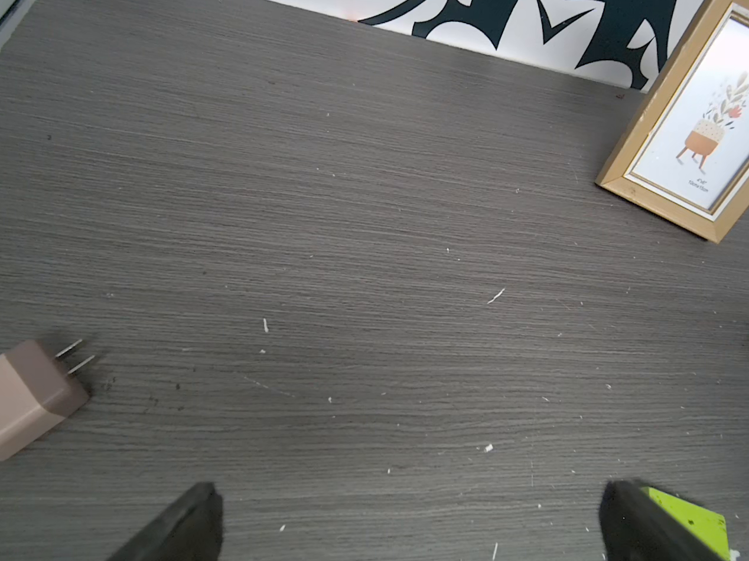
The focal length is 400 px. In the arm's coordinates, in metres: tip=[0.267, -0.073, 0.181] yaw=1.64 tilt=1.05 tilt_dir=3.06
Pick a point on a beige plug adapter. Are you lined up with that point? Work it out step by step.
Beige plug adapter: pixel (18, 396)
Going straight down, the gripper lands at: (337, 532)
Offset right in the image ≈ -0.171 m
Offset up in the image ≈ 0.056 m
Image right, in the arm's axes = (cos(yaw), sin(yaw)) = (cos(1.64), sin(1.64)) = (-0.069, 0.998)
Image up, in the arm's axes = (-sin(yaw), cos(yaw)) = (-0.998, -0.069)
Move = offset right × image right + offset up × image up = -0.171 × (-0.069, 0.998) + 0.056 × (-0.998, -0.069) = (-0.044, -0.175) m
Goal = tip + move = (0.267, -0.073) + (-0.044, -0.175) = (0.223, -0.248) m
Length of the move = √((-0.044)² + (-0.175)²) = 0.180 m
Lined up (within 0.02 m)? 0.180 ≥ 0.02, so no
